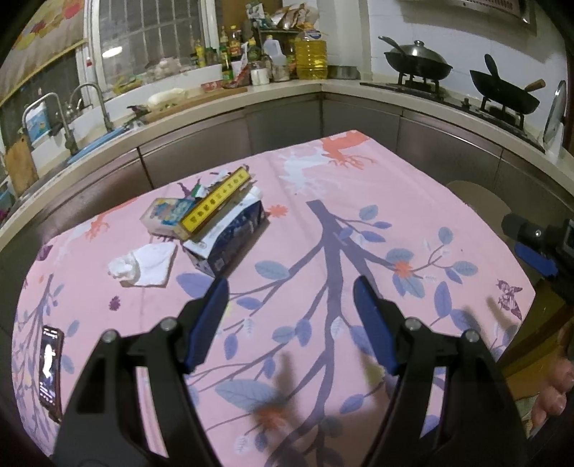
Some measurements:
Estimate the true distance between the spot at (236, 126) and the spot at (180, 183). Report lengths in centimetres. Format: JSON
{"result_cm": 34.6}

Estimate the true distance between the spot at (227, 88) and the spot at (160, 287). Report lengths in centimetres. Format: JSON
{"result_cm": 103.6}

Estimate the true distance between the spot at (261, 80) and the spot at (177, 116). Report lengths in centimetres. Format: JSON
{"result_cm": 53.3}

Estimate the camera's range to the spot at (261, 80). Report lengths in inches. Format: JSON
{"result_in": 34.4}

